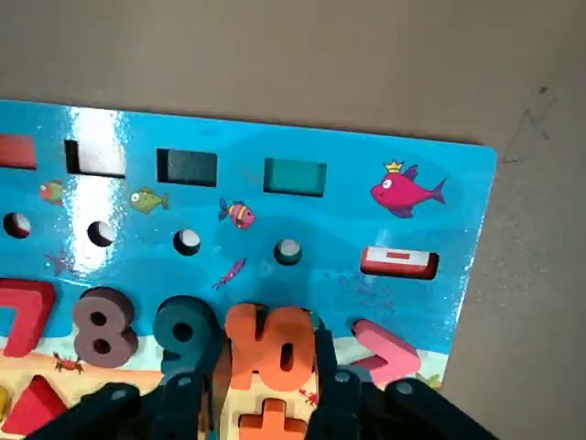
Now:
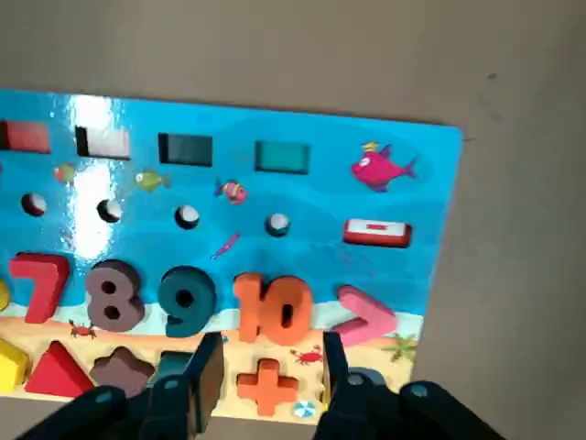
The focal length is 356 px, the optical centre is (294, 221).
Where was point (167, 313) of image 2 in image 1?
[162, 348]
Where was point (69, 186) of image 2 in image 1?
[56, 206]
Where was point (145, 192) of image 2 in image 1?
[141, 213]
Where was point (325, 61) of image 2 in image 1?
[345, 72]
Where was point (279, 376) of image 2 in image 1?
[286, 418]
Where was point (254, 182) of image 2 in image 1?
[262, 205]
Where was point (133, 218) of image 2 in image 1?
[127, 242]
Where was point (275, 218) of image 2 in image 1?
[285, 244]
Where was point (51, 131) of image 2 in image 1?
[38, 145]
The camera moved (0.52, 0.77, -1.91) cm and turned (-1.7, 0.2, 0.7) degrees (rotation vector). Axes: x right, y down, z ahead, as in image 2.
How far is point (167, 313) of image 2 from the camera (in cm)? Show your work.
Match in image 1: (162, 348)
Lens distortion: small
With the camera's turn undone = (162, 348) rotated by (1.7, -0.2, -0.7) degrees = (163, 338)
Disparity in y = 338 − 313 = 25 px
Pixels from centre = 338 − 221 = 117 px
Depth = (focal length × move down − pixels from centre × move ahead) / disparity = (356 × 0.77 − 117 × (-1.91)) / 25 = (274.12 − (-223.47)) / 25 = 497.59 / 25 = 19.9 cm
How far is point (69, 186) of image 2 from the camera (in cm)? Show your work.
Match in image 1: (56, 206)
Lens distortion: small
With the camera's turn undone = (56, 206) rotated by (1.7, -0.2, -0.7) degrees = (54, 198)
Disparity in x = 54 − 69 = -15 px
Pixels from centre = 54 − 294 = -240 px
Depth = (focal length × move right − pixels from centre × move ahead) / disparity = (356 × 0.52 − (-240) × (-1.91)) / (-15) = (185.12 − 458.4) / (-15) = -273.28 / (-15) = 18.2 cm
